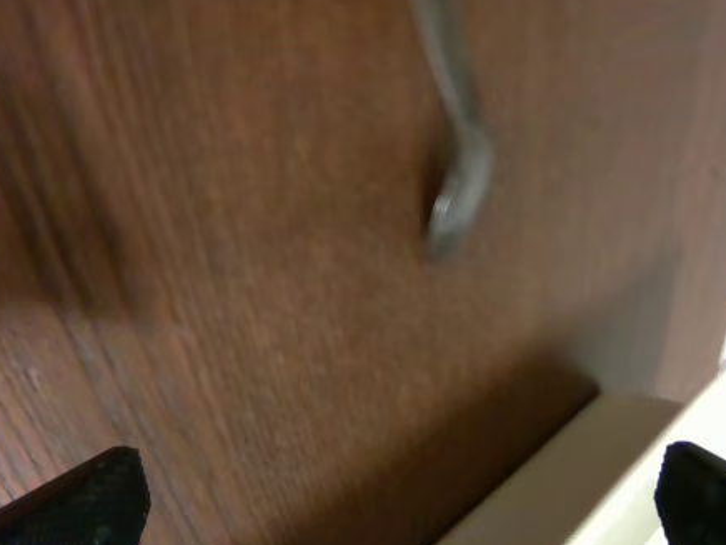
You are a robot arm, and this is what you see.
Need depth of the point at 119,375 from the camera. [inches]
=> Approx. 4.6in.
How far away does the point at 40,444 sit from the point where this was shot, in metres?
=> Approx. 0.113m.
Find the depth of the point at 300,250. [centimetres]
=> Approx. 13.5cm.
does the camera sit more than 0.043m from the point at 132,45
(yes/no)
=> Yes.
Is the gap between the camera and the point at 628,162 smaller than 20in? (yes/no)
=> Yes.
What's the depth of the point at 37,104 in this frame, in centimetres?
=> Approx. 9.4cm.
